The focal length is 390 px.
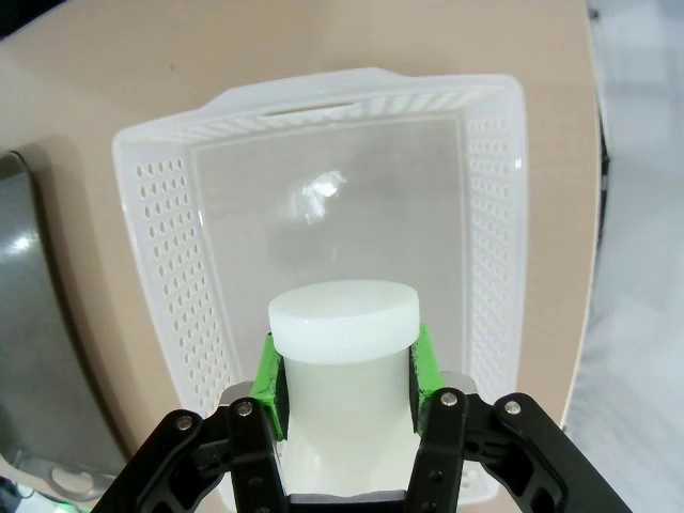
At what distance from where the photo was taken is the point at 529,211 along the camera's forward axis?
26.7 centimetres

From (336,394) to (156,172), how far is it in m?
0.18

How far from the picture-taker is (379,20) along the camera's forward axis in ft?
0.76

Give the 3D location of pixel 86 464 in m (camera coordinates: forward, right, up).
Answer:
(0.366, -0.333, -0.255)

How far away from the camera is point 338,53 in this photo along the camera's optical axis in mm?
240

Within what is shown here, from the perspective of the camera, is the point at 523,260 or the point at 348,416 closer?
the point at 348,416

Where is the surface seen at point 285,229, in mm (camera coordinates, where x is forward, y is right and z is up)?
(275, -44, 25)

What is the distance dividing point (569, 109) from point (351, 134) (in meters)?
0.17

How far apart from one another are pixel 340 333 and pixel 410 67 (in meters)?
0.21

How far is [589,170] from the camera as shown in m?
0.26

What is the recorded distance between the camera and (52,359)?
0.32 m

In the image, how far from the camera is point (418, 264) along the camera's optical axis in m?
0.28

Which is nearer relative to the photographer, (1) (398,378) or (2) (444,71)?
(1) (398,378)

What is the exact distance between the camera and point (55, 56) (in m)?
0.23

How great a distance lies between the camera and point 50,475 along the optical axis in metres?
0.36

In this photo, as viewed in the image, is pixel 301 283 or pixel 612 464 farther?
pixel 612 464

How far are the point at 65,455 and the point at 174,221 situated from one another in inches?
15.55
